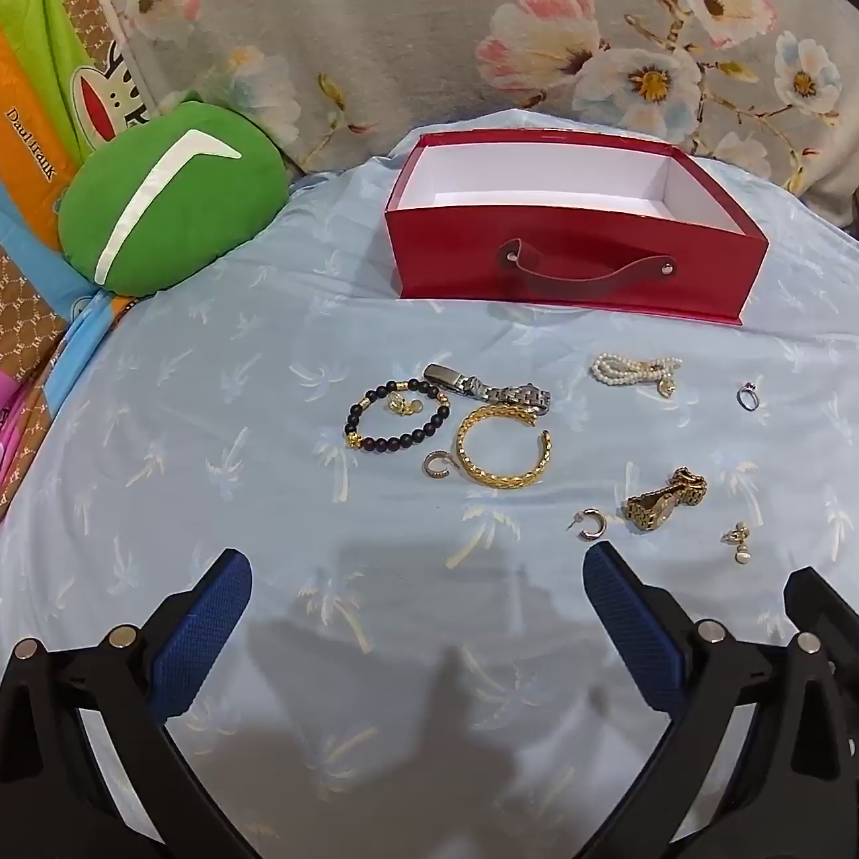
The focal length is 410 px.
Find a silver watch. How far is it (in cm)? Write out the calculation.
Position in the image: (490, 390)
Edges: (423, 373), (550, 403)
Size in the image = √((550 − 423)² + (403 − 373)²) = 130 px
Physical size ≈ 8.8 cm
Depth = focal length × physical size / size in the image = 410 × 8.8 / 130 = 27.8 cm
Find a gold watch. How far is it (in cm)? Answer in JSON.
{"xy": [665, 499], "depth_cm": 18.9}
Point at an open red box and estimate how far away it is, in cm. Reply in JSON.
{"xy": [573, 265], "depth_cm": 28.4}
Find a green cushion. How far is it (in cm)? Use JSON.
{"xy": [170, 205], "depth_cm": 41.7}
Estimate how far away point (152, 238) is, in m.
0.419
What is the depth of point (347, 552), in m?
0.220
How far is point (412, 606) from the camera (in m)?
0.197
